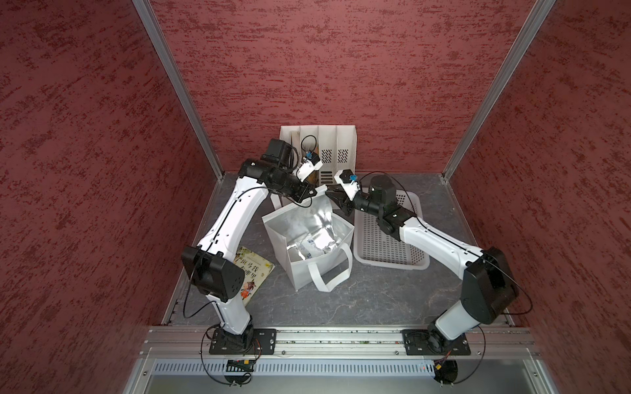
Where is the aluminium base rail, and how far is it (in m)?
(313, 361), 0.748 m
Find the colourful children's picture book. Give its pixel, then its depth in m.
(256, 269), 0.903 m
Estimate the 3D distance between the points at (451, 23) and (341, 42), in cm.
35.2
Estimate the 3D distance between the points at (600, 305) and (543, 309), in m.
0.170
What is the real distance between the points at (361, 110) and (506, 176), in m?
0.598
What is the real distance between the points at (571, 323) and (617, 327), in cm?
10.8
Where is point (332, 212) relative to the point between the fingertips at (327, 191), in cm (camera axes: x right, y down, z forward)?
1.7, 6.7, -1.7
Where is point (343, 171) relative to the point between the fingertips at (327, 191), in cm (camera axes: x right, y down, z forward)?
4.5, -5.6, -10.8
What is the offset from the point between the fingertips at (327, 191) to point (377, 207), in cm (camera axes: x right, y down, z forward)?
14.1, 4.6, -10.8
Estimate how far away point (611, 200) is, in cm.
55.9
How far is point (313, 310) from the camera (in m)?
0.817
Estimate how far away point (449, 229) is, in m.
1.041
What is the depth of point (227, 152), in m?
1.173
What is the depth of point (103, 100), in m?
0.603
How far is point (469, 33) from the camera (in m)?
0.780
